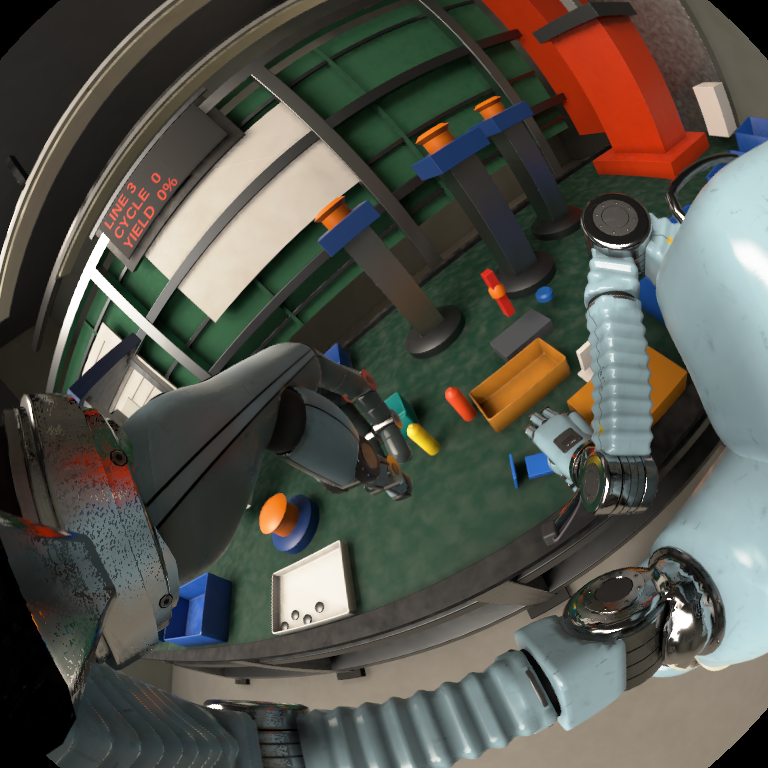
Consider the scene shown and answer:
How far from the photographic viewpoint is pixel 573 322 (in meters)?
0.663

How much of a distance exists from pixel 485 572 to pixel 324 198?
6.425 ft

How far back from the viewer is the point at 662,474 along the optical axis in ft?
1.644

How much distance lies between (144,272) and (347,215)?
75.00 inches

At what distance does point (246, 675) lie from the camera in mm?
1184

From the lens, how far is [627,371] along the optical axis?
0.229 m

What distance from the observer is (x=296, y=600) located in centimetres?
65.5

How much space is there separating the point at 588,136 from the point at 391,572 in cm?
544.5

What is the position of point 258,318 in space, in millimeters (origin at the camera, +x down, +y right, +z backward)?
(-445, -852, -1906)

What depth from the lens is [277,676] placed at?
1100 millimetres

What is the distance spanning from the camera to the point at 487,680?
0.433ft

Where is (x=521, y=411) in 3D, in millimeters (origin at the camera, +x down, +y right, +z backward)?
(60, 298, -609)

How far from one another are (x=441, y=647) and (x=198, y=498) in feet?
5.064

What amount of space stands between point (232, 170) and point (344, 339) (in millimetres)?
2971

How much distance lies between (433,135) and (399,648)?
181.8 centimetres

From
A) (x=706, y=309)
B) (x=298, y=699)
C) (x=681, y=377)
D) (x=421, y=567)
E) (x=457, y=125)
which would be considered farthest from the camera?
(x=457, y=125)

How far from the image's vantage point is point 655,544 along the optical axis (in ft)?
0.552

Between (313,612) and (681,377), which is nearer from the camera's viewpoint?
(681,377)

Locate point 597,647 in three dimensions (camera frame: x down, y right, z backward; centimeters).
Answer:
(17.9, 14.5, -11.2)

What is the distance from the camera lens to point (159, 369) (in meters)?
2.030

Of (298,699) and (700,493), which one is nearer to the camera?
(700,493)

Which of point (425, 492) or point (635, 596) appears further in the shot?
point (425, 492)

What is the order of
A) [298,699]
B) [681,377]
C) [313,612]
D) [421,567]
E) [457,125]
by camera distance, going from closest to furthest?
1. [681,377]
2. [421,567]
3. [313,612]
4. [298,699]
5. [457,125]
